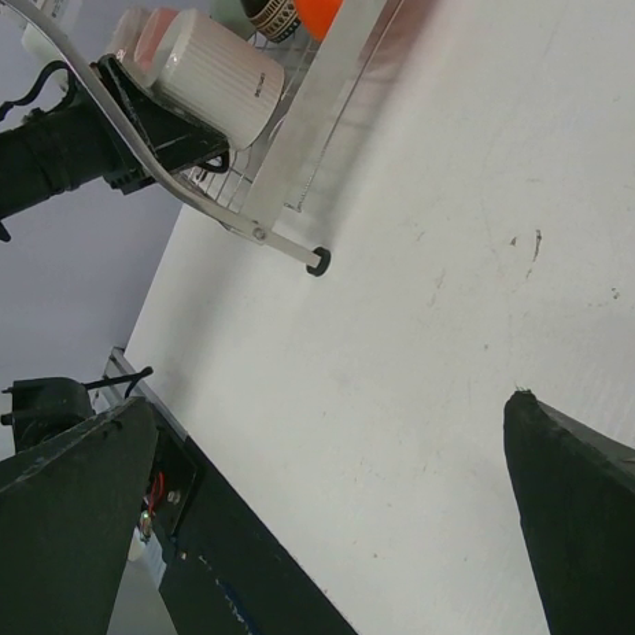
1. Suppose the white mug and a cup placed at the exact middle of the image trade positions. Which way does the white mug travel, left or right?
Right.
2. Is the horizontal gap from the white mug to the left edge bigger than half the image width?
No.
